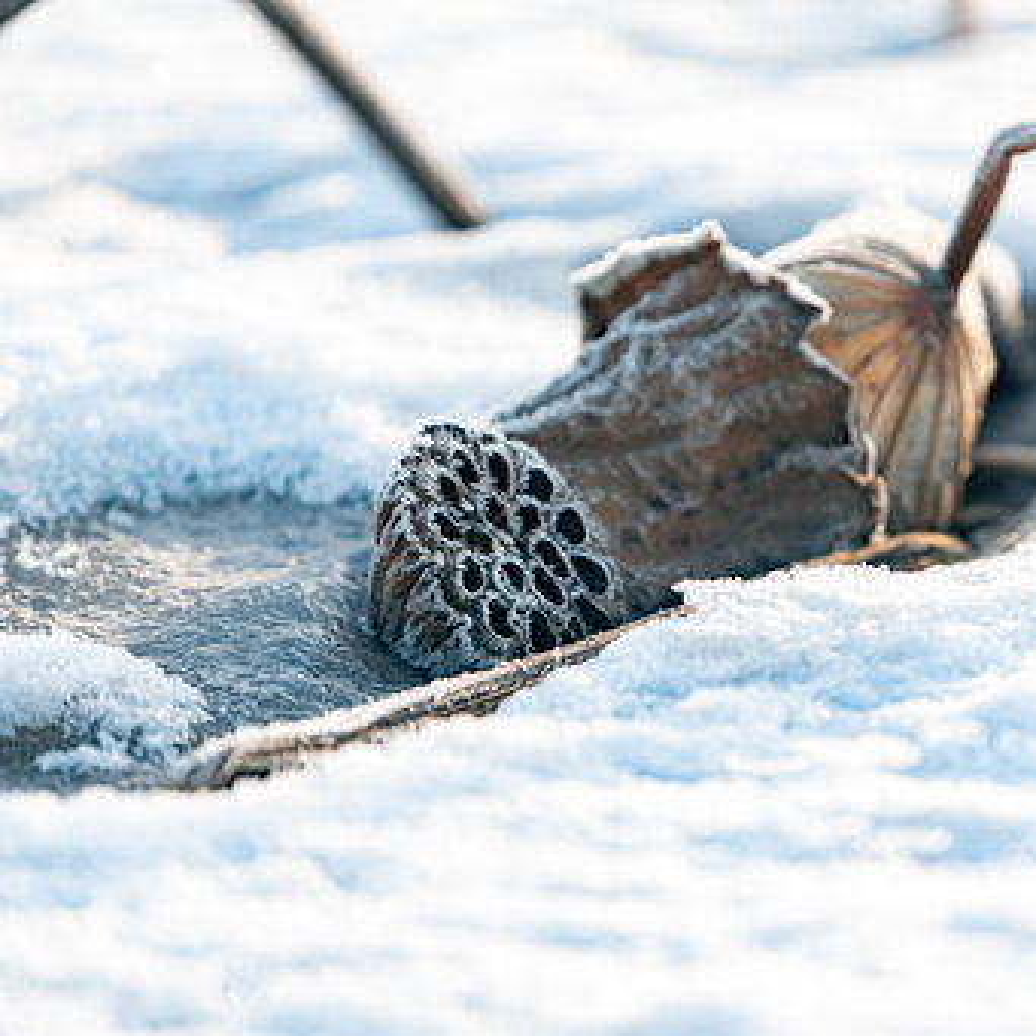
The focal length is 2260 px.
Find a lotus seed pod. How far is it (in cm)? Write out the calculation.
Position in the image: (627, 469)
Opposite edges: (378, 621), (821, 317)
Size in the image = √((821 - 378)² + (621 - 317)²) = 537 px
Real size ≈ 12.9 cm
Depth = focal length · real size / size in the image = 2260 · 12.9 / 537 = 54.3 cm
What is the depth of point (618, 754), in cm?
42.6
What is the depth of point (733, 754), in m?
0.427
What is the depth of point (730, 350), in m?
0.550
